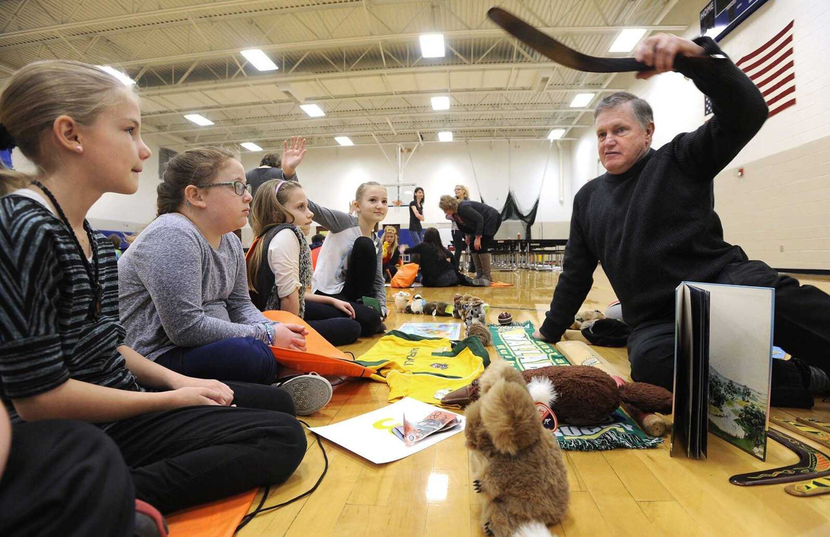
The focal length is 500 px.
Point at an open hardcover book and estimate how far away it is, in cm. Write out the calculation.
Location: (722, 367)
Endpoints: (705, 455), (725, 285)
Span in pixels = √((725 − 705)² + (455 − 285)²) = 171 px
True span ≈ 33.9 cm
Depth = focal length × true span / span in pixels = 500 × 33.9 / 171 = 99.1 cm
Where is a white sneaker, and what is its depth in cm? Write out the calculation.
Location: (308, 393)
Endpoints: (279, 386), (330, 397)
Span in pixels = √((330 − 279)² + (397 − 386)²) = 52 px
True span ≈ 13.2 cm
Depth = focal length × true span / span in pixels = 500 × 13.2 / 52 = 126.9 cm
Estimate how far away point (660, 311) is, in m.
1.359
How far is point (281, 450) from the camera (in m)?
0.913
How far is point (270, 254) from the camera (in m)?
1.725
